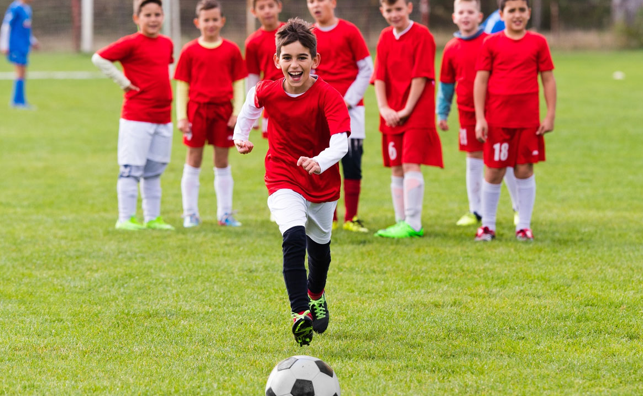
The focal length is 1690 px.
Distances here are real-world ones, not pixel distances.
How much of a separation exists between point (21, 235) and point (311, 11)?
3.17 metres

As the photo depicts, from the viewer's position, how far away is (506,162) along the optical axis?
44.4ft

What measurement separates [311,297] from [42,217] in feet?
24.3

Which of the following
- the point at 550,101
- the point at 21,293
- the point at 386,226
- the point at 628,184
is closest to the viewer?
the point at 21,293

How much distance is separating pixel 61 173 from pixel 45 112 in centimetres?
1311

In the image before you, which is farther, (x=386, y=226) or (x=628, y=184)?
(x=628, y=184)

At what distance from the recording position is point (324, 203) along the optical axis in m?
9.08

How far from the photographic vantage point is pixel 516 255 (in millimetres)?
12773

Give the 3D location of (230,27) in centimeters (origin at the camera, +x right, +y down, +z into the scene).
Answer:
(-380, -710, 7024)

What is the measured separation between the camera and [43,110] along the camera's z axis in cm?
3491

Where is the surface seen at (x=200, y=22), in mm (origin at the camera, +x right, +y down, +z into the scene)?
(-1082, -1570, 15053)

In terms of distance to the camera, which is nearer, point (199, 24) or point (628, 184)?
point (199, 24)

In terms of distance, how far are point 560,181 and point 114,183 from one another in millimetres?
5353

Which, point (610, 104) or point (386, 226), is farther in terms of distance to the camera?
point (610, 104)

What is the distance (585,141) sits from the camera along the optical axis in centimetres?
2592

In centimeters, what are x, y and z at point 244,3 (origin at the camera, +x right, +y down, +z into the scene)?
(-321, -813, 7037)

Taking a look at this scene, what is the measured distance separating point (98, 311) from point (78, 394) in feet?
8.78

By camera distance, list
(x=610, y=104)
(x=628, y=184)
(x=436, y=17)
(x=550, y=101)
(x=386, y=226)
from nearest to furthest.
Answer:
1. (x=550, y=101)
2. (x=386, y=226)
3. (x=628, y=184)
4. (x=610, y=104)
5. (x=436, y=17)

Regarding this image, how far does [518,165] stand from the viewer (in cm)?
1376

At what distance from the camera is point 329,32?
47.8 ft

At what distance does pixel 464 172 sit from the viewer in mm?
21858

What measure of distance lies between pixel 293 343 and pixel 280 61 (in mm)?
1467

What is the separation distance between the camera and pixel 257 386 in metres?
7.48
